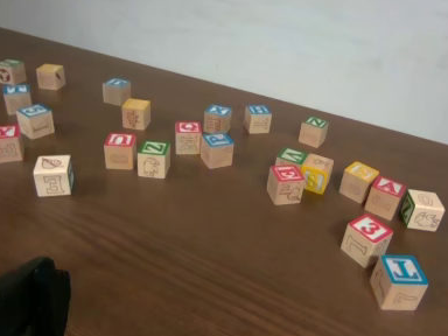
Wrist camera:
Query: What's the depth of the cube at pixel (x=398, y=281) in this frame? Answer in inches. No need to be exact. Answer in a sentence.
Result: The z-distance from the camera to the cube at pixel (x=398, y=281) is 11 inches.
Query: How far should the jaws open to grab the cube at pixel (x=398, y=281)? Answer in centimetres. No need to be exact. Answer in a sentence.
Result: The span of the cube at pixel (x=398, y=281) from edge to edge is 4 centimetres.
